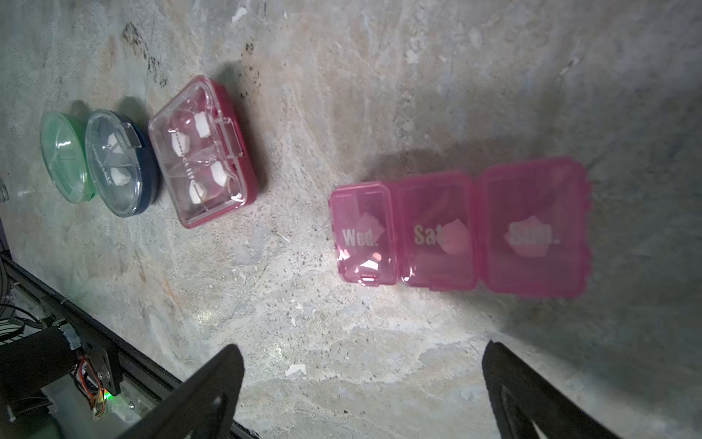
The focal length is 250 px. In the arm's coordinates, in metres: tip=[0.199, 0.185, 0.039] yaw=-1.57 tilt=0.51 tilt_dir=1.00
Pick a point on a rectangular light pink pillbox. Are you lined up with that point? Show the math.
Rectangular light pink pillbox: pixel (455, 227)
Spot straight below the gripper: (387, 308)
Error right in the picture ≈ 0.030 m
Error up in the picture ≈ 0.047 m
Picture right, in the arm's axes = (cos(yaw), sin(yaw)) = (cos(-1.57), sin(-1.57)) = (0.001, -1.000)
Picture up, in the arm's axes = (-sin(yaw), cos(yaw)) = (1.000, 0.001)
Move = error right * picture right + error up * picture up = 0.030 * (0.001, -1.000) + 0.047 * (1.000, 0.001) = (0.047, -0.030) m
Goal = tip + move = (0.199, 0.185) + (0.047, -0.030) = (0.246, 0.155) m
Length of the move = sqrt(0.047^2 + (-0.030)^2) = 0.056 m
Lined up (within 0.02 m)? 0.056 >= 0.02, so no
